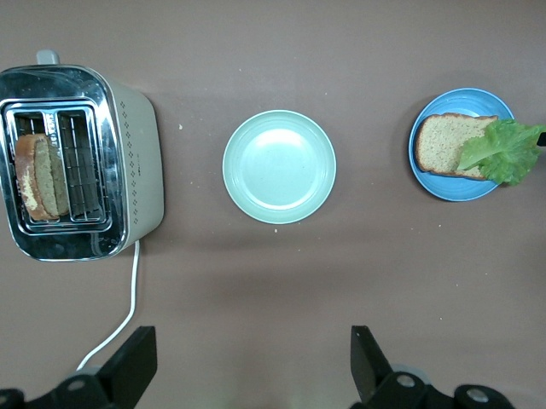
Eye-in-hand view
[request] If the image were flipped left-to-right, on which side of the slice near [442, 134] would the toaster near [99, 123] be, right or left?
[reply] Right.
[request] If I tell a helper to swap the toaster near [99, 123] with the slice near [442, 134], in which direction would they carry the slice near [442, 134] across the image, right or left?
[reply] Left.
